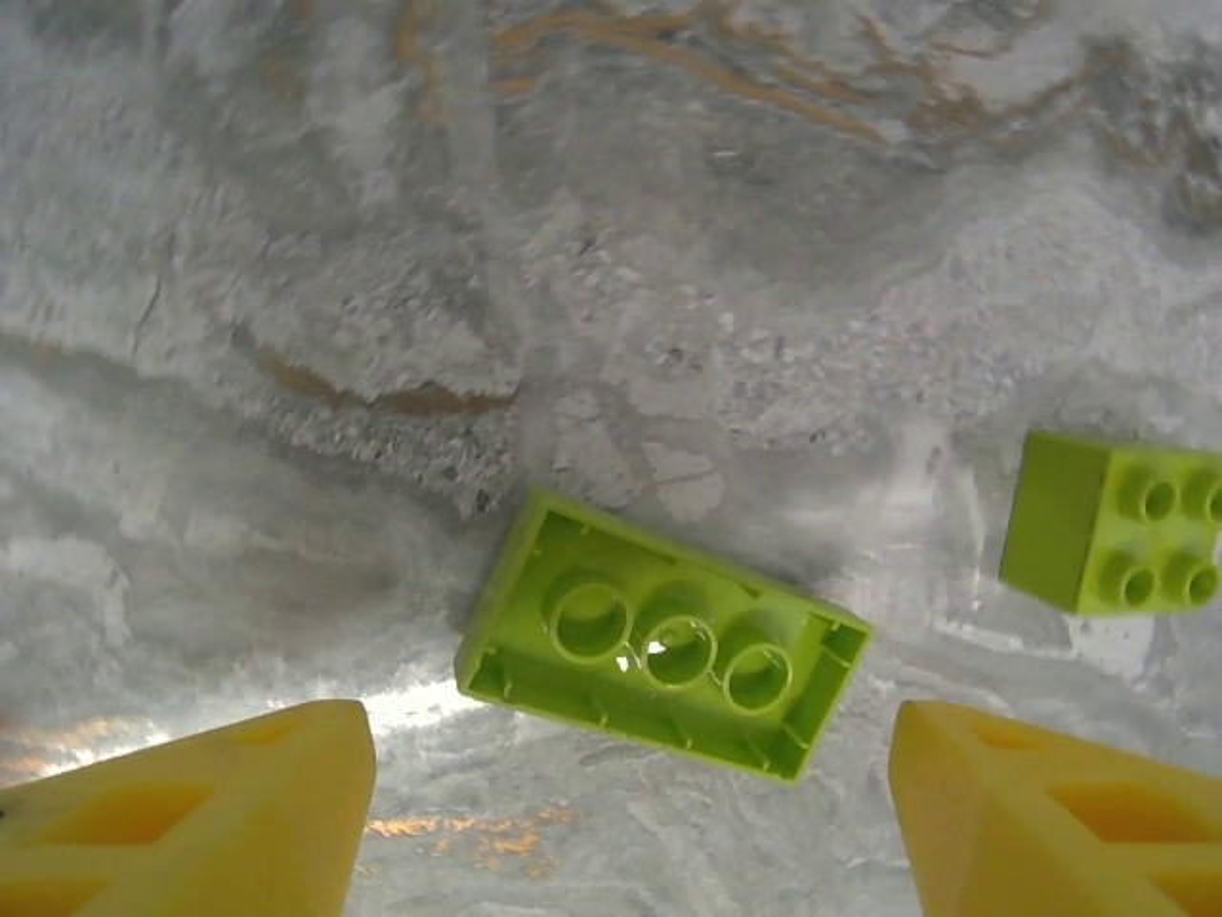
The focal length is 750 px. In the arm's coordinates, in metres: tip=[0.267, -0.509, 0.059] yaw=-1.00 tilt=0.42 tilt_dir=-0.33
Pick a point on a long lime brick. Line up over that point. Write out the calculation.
Long lime brick: pixel (659, 660)
Going straight down, the gripper lands at: (578, 660)
Offset right in the picture ~ 0.014 m
Offset up in the picture ~ -0.003 m
Picture right, in the arm's axes = (cos(yaw), sin(yaw)) = (cos(-1.00), sin(-1.00)) = (0.540, -0.841)
Picture up, in the arm's axes = (-sin(yaw), cos(yaw)) = (0.841, 0.540)
Move = offset right * picture right + offset up * picture up = 0.014 * (0.540, -0.841) + (-0.003) * (0.841, 0.540) = (0.005, -0.013) m
Target = tip + move = (0.267, -0.509) + (0.005, -0.013) = (0.272, -0.522) m
Length of the move = sqrt(0.005**2 + (-0.013)**2) = 0.014 m
Lined up before the move (within 0.02 m)? 0.014 < 0.02, so yes
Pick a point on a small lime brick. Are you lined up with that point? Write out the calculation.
Small lime brick: pixel (1112, 520)
Going straight down, the gripper lands at: (578, 660)
Offset right in the picture ~ 0.097 m
Offset up in the picture ~ 0.015 m
Picture right, in the arm's axes = (cos(yaw), sin(yaw)) = (cos(-1.00), sin(-1.00)) = (0.540, -0.841)
Picture up, in the arm's axes = (-sin(yaw), cos(yaw)) = (0.841, 0.540)
Move = offset right * picture right + offset up * picture up = 0.097 * (0.540, -0.841) + 0.015 * (0.841, 0.540) = (0.065, -0.073) m
Target = tip + move = (0.267, -0.509) + (0.065, -0.073) = (0.332, -0.582) m
Length of the move = sqrt(0.065**2 + (-0.073)**2) = 0.098 m
Lined up (within 0.02 m)? 0.098 >= 0.02, so no
